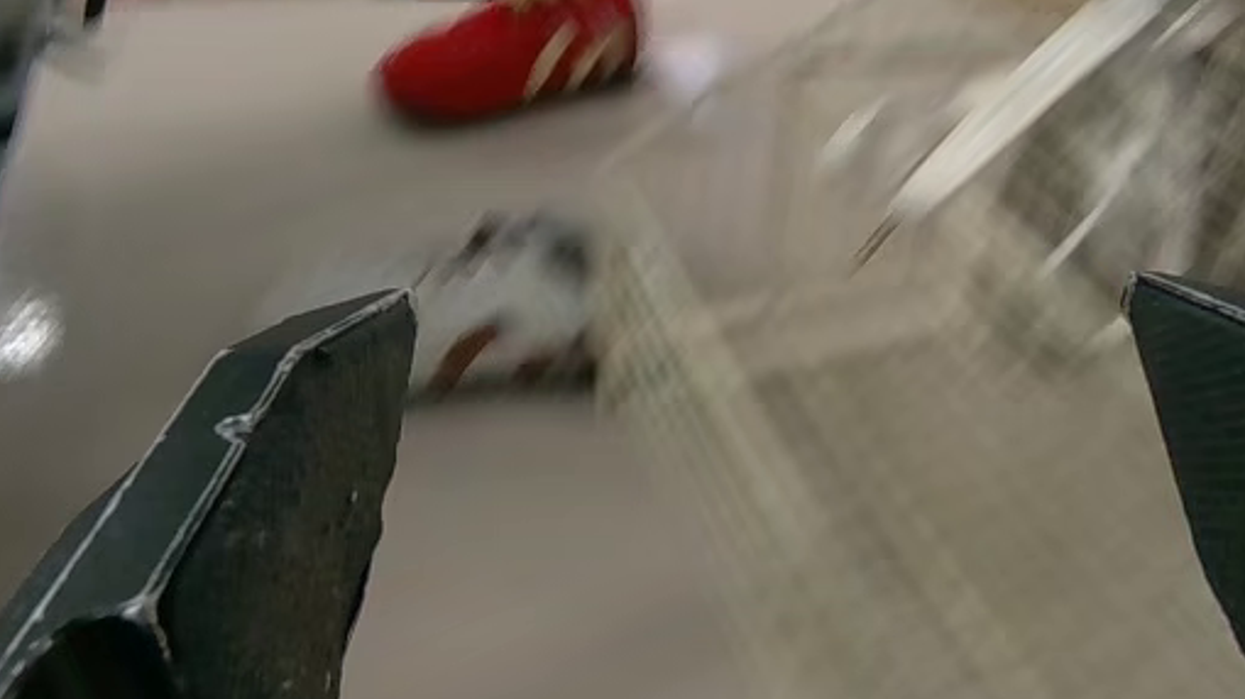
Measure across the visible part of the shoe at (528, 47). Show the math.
Real size ≈ 14.4 cm
Endpoints: (379, 86), (640, 19)
Size in the image = √((640 - 379)² + (86 - 19)²) = 269 px
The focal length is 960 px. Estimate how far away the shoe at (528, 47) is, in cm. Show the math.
Depth = focal length × real size / size in the image = 960 × 14.4 / 269 = 51.4 cm
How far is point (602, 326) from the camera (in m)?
0.360
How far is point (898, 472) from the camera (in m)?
0.335
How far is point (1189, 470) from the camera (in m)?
0.091
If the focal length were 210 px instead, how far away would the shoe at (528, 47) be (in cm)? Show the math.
Depth = focal length × real size / size in the image = 210 × 14.4 / 269 = 11.2 cm
